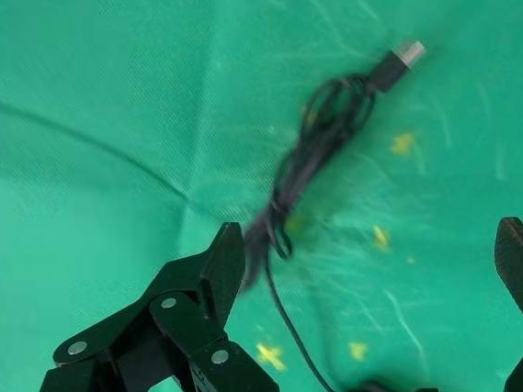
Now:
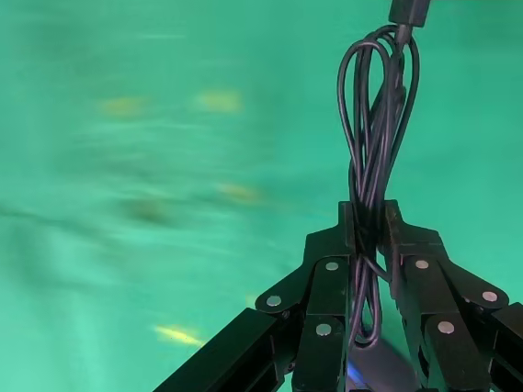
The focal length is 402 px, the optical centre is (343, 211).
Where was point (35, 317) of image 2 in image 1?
hidden
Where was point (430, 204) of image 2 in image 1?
out of view
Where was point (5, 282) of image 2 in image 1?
[153, 244]
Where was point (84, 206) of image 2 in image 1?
[255, 196]
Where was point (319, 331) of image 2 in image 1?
on the gripper
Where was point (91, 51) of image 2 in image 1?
[329, 48]
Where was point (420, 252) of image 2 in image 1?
on the gripper
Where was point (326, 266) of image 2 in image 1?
on the gripper
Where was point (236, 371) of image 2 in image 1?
on the gripper
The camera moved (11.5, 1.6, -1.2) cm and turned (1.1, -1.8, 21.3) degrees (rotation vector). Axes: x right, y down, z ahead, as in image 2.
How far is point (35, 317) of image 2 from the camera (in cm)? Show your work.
Same point in image 1: hidden, so can't triangulate
Estimated depth ≈ 23.9 cm
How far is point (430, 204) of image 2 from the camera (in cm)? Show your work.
Same point in image 1: out of view, so can't triangulate
Estimated depth ≈ 31.7 cm
